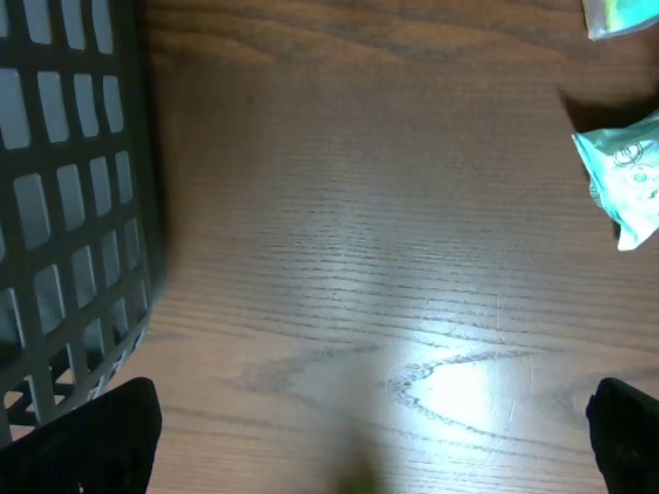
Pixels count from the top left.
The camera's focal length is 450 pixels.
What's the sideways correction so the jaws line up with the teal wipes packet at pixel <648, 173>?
137 mm to the right
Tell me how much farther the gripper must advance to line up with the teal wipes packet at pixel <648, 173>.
141 mm
